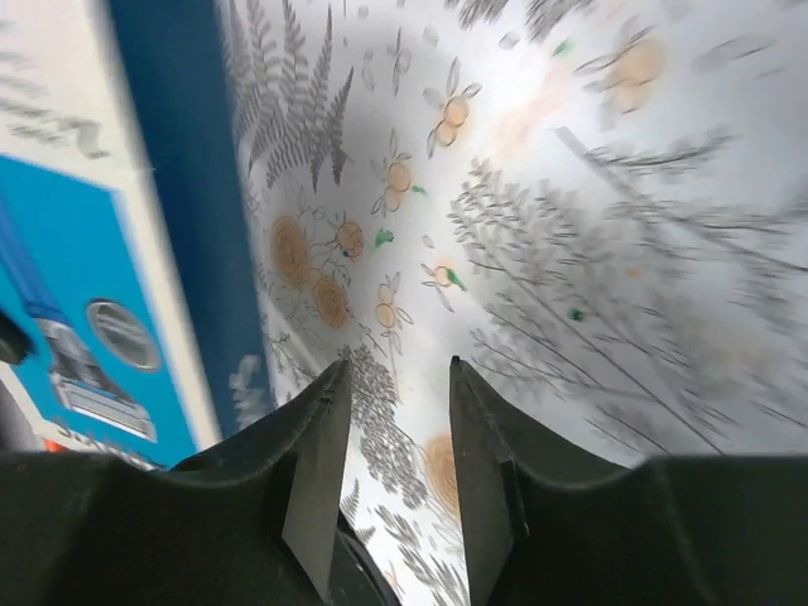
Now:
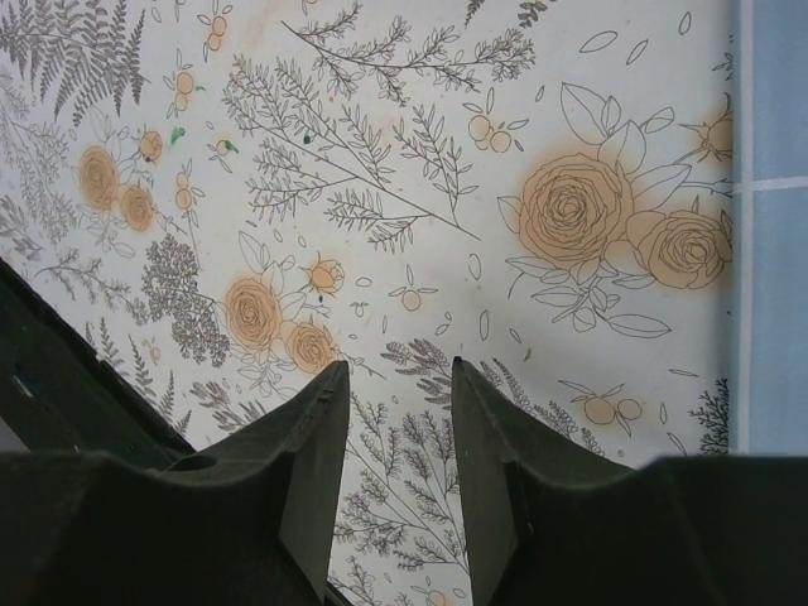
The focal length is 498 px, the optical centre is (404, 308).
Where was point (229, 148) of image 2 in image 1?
[452, 280]
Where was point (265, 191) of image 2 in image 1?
[498, 354]
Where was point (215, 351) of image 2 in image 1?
[408, 491]
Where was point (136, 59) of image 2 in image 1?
[339, 130]
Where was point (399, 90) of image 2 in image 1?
[782, 305]
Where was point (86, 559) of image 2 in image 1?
on the gripper
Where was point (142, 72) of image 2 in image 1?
[344, 147]
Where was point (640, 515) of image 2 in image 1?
on the gripper
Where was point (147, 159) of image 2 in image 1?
[344, 253]
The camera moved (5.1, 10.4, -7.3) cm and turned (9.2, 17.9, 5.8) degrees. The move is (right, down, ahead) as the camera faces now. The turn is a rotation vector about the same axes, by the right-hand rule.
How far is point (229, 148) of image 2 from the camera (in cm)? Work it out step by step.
Match in image 1: (452, 280)
Lens distortion: small
Without the rotation = (452, 280) rotated by (-9.2, -17.9, -5.8) degrees = (295, 364)
Disparity in y = 364 - 148 = 216 px
Pixels from centre = 364 - 308 = 56 px
Depth = (focal length · move down - pixels from centre · move ahead) / disparity = (498 · 10.4 - 56 · (-7.3)) / 216 = (5179.2 - (-408.8)) / 216 = 5588 / 216 = 25.9 cm
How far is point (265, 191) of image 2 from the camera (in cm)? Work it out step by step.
Match in image 1: (498, 354)
Lens distortion: small
Without the rotation = (498, 354) rotated by (-9.2, -17.9, -5.8) degrees = (350, 434)
Disparity in y = 434 - 191 = 243 px
Pixels from centre = 434 - 308 = 126 px
Depth = (focal length · move down - pixels from centre · move ahead) / disparity = (498 · 10.4 - 126 · (-7.3)) / 243 = (5179.2 - (-919.8)) / 243 = 6099 / 243 = 25.1 cm
